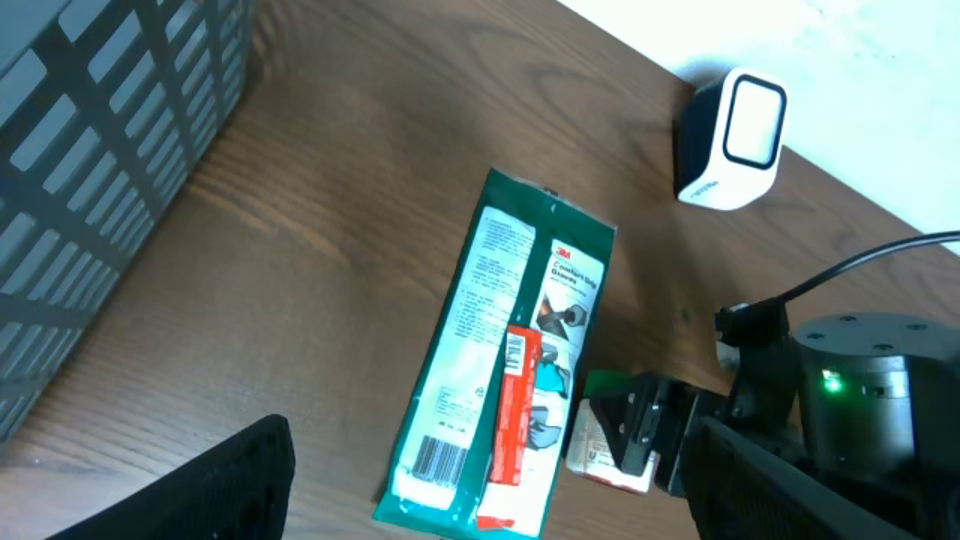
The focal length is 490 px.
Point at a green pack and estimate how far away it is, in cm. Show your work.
Location: (537, 248)
Edge pixels: (430, 343), (571, 386)
Span in the image = √((571 − 430)² + (386 − 343)²) = 147 px
Physical span ≈ 12.7 cm
Distance = focal length × physical span / span in the image = 490 × 12.7 / 147 = 42.3 cm
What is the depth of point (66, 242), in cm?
21.4
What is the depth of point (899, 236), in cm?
65.4
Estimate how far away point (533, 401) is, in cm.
40.1
